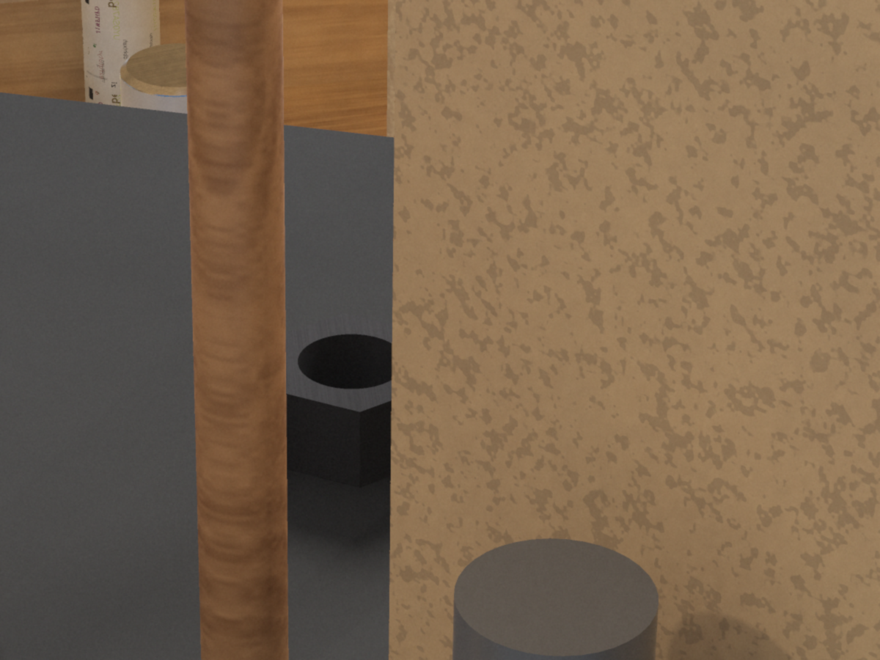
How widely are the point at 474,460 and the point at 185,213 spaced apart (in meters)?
0.322

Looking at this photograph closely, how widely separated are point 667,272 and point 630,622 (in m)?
0.057

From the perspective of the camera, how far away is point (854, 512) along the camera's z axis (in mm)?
486

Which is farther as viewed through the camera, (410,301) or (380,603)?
(380,603)

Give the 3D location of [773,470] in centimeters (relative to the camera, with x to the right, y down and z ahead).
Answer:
(5.1, 2.1, 49.3)

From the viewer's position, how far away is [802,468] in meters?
0.489

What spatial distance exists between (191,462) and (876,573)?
280 mm

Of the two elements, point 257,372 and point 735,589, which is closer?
point 735,589

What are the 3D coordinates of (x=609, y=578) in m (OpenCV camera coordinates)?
(0.025, 0.037, 0.476)

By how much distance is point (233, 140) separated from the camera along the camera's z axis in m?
0.597

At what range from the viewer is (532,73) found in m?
0.492

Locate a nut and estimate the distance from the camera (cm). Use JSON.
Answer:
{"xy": [339, 400], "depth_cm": 72.5}

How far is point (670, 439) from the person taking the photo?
0.504 meters

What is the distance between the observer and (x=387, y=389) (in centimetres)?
72.9

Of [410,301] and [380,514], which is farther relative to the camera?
[380,514]

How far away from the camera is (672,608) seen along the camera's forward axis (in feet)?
1.700

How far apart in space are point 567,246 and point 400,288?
0.126 ft

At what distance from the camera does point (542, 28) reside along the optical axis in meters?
0.487
